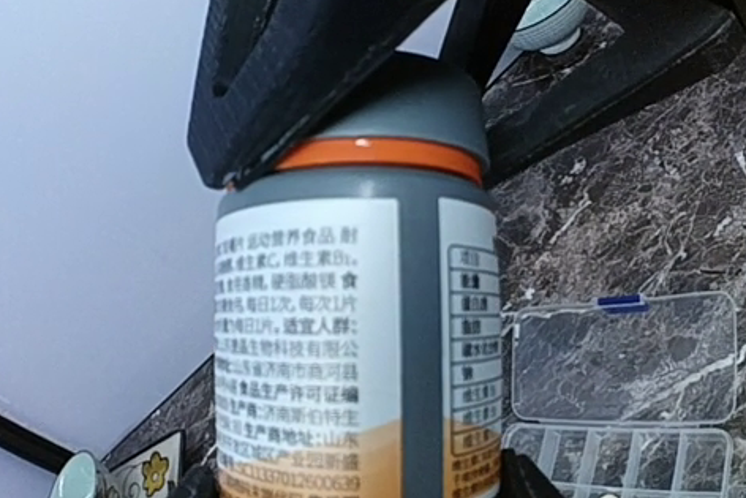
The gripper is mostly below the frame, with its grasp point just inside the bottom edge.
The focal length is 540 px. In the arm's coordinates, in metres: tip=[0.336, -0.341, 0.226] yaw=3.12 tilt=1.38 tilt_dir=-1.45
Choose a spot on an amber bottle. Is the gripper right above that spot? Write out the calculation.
Amber bottle: pixel (354, 342)
Spot straight below the gripper: (361, 487)
Offset right in the image ≈ 0.026 m
Offset up in the image ≈ 0.004 m
Image right, in the arm's axes = (cos(yaw), sin(yaw)) = (cos(3.12), sin(3.12)) = (-1.000, 0.022)
Image up, in the arm's axes = (-sin(yaw), cos(yaw)) = (-0.022, -1.000)
Move = offset right · image right + offset up · image up = 0.026 · (-1.000, 0.022) + 0.004 · (-0.022, -1.000) = (-0.026, -0.003) m
Goal = tip + move = (0.336, -0.341) + (-0.026, -0.003) = (0.310, -0.344) m
Distance to move = √((-0.026)² + (-0.003)²) = 0.026 m
Lined up (within 0.02 m)? 0.026 ≥ 0.02, so no
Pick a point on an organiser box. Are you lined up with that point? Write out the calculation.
Organiser box: pixel (623, 364)
Spot straight below the gripper: (361, 487)
Offset right in the image ≈ 0.029 m
Offset up in the image ≈ 0.118 m
Image right, in the arm's axes = (cos(yaw), sin(yaw)) = (cos(3.12), sin(3.12)) = (-1.000, 0.022)
Image up, in the arm's axes = (-sin(yaw), cos(yaw)) = (-0.022, -1.000)
Move = offset right · image right + offset up · image up = 0.029 · (-1.000, 0.022) + 0.118 · (-0.022, -1.000) = (-0.032, -0.117) m
Goal = tip + move = (0.336, -0.341) + (-0.032, -0.117) = (0.304, -0.458) m
Distance to move = √((-0.032)² + (-0.117)²) = 0.121 m
Lined up (within 0.02 m)? 0.121 ≥ 0.02, so no
